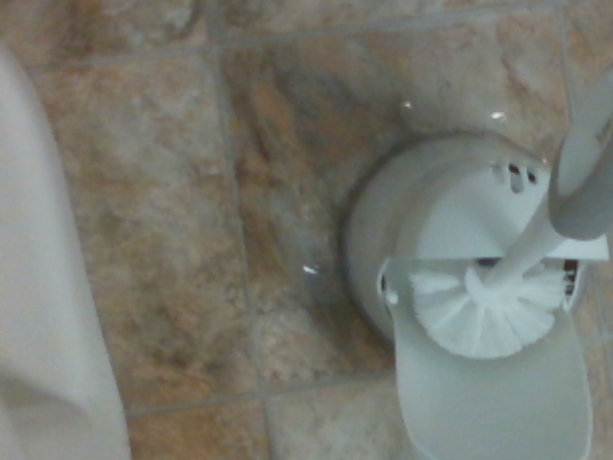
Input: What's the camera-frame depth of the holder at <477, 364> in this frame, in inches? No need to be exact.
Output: 23in
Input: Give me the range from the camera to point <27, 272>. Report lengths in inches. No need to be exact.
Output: 26in
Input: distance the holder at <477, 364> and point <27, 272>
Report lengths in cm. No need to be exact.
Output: 24cm
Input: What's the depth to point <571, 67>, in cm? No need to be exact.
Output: 67cm
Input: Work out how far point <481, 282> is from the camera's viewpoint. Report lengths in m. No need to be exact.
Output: 0.55m
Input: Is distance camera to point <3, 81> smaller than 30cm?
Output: No
